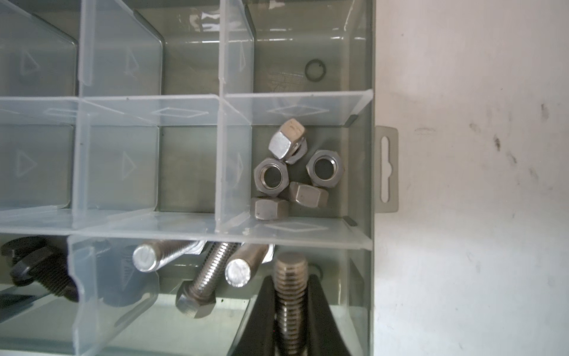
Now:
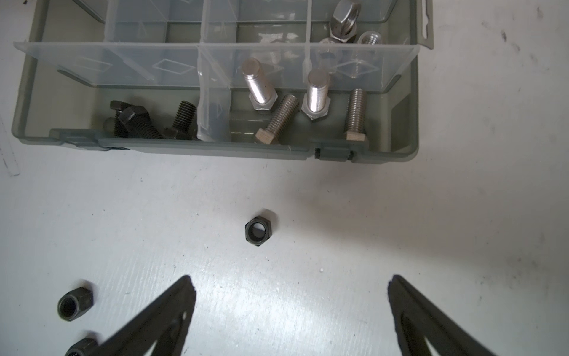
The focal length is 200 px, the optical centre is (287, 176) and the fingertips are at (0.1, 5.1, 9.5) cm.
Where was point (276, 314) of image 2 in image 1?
out of view
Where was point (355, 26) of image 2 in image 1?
[304, 144]
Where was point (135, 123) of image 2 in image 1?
[37, 271]
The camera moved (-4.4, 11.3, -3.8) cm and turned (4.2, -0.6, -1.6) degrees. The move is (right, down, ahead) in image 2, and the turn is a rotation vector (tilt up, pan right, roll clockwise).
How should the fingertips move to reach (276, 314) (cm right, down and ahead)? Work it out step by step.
Same point in image 1: out of view, so can't triangulate
Depth ~ 16.9 cm
Right of the camera ~ -1.0 cm
Down from the camera ~ 10.9 cm
Offset = (right, down, depth) - fingertips = (-1.0, 10.9, 16.9) - (0.1, 5.1, 9.5) = (-1.1, 5.8, 7.4) cm
Would closing now pinch that exact spot? no
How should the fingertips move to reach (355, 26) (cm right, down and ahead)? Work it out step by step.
Same point in image 1: (304, 144)
Lens distortion: small
With the camera's turn undone = (304, 144) rotated by (-4.2, 0.6, 1.6) degrees = (307, 159)
Shift in y = 159 - 26 = 133 px
Pixels from centre = 159 - 176 = -17 px
Depth = (focal length * move down - pixels from centre * move ahead) / shift = (200 * 11.3 - (-17) * (-3.8)) / 133 = (2260 - 64.6) / 133 = 2195.4 / 133 = 16.5 cm
Right of the camera ~ 5.6 cm
Down from the camera ~ -11.5 cm
Offset = (right, down, depth) - fingertips = (5.6, -11.5, 16.5) - (0.1, 5.1, 9.5) = (5.5, -16.6, 7.0) cm
Would closing now pinch that exact spot? no
